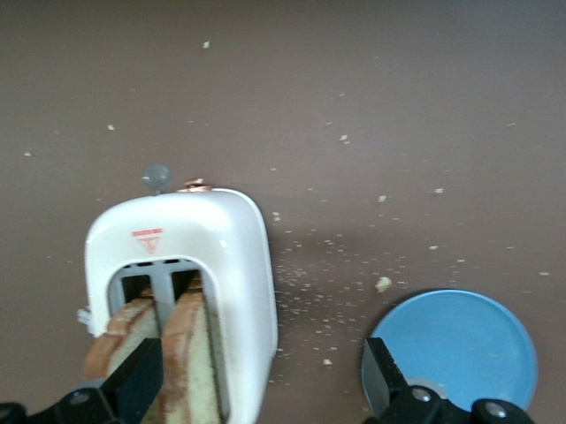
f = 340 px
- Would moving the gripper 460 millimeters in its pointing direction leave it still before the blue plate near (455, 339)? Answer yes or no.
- No.
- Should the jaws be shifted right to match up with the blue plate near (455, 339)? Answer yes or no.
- Yes.
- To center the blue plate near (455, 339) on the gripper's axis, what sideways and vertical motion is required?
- 216 millimeters to the right, 111 millimeters down.
